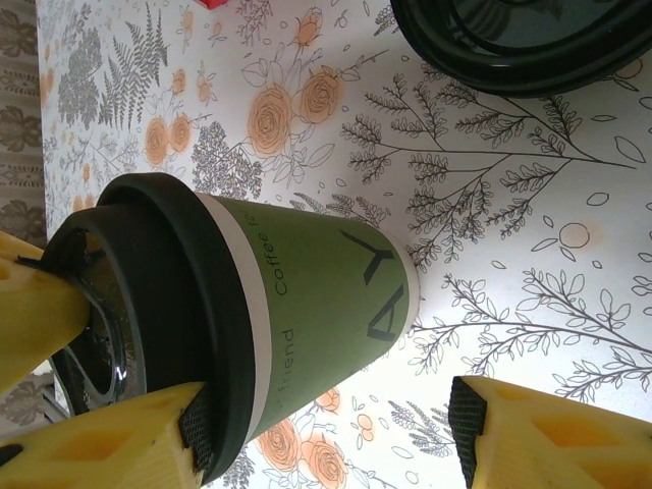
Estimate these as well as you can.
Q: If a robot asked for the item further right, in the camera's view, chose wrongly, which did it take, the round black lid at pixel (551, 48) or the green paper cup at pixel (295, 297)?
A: the green paper cup
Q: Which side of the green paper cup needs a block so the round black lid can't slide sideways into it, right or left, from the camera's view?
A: right
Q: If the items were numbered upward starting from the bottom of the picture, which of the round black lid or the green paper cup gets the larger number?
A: the round black lid
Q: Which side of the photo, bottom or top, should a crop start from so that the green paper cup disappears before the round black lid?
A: bottom
